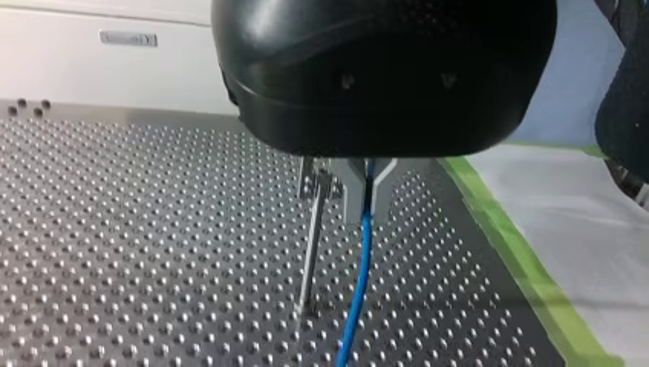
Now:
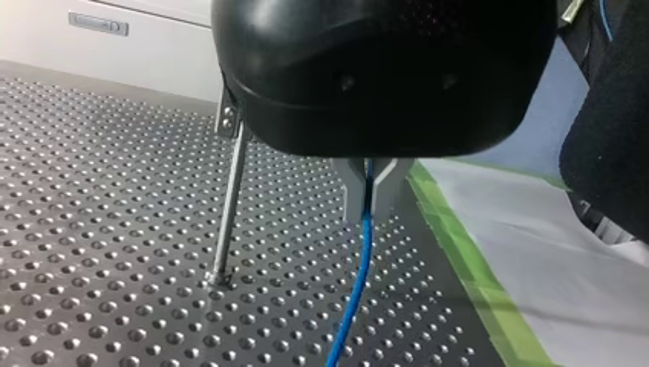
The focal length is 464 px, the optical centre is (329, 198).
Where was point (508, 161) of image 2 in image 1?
[544, 131]
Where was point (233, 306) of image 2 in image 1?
[323, 334]
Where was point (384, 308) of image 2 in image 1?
[451, 319]
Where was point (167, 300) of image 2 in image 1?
[268, 335]
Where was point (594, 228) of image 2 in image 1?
[634, 195]
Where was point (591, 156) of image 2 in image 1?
[628, 124]
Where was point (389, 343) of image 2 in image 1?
[461, 353]
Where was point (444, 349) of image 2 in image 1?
[509, 353]
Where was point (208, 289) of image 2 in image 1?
[299, 320]
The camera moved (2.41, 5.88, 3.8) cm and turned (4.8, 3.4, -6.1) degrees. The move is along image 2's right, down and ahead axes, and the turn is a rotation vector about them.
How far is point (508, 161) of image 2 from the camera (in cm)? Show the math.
Match in image 1: (544, 131)
Lens distortion: small
With the camera's turn undone = (544, 131) rotated by (-4.8, -3.4, 6.1) degrees = (514, 192)
Shift in y = 192 - 161 = 31 px
Pixels from centre = 192 - 198 = -6 px
Depth = (focal length * move down - pixels from centre * move ahead) / shift = (464 * 5.88 - (-6) * 3.8) / 31 = (2728.32 - (-22.8)) / 31 = 2751.12 / 31 = 88.7 cm
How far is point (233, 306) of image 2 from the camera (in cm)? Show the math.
Match in image 1: (323, 334)
Lens distortion: small
With the camera's turn undone = (323, 334) rotated by (-4.8, -3.4, 6.1) degrees = (278, 375)
Shift in y = 375 - 306 = 69 px
Pixels from centre = 375 - 198 = 177 px
Depth = (focal length * move down - pixels from centre * move ahead) / shift = (464 * 5.88 - 177 * 3.8) / 69 = (2728.32 - 672.6) / 69 = 2055.72 / 69 = 29.8 cm
